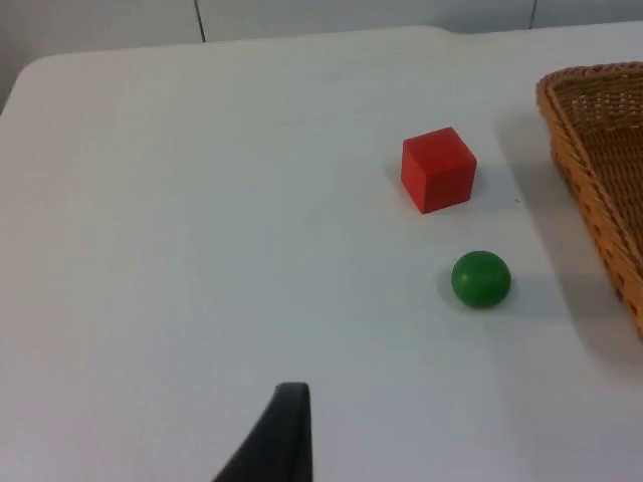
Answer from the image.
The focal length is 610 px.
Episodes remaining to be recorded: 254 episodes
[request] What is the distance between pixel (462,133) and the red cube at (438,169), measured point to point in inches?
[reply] Pixel (462,133) and the red cube at (438,169) sit about 4.8in from each other.
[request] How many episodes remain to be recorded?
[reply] There are 254 episodes remaining to be recorded.
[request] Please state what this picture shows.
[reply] The picture shows a red cube and a green ball on a white surface, with part of a brown woven basket at the right edge.
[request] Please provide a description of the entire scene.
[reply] A red cube and a green ball rest on a smooth white surface, with the ball nearer to the camera than the cube. A brown woven basket is partly visible at the right edge, and a black object protrudes into view at the bottom. Most of the left side of the surface is empty.
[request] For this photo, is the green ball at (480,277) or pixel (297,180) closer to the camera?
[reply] Looking at the green ball at (480,277) and pixel (297,180), what sits nearer the lens is the green ball at (480,277).
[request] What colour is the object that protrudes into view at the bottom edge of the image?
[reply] It is black.
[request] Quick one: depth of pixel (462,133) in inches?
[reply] The distance between the lens and pixel (462,133) is 24.2in.
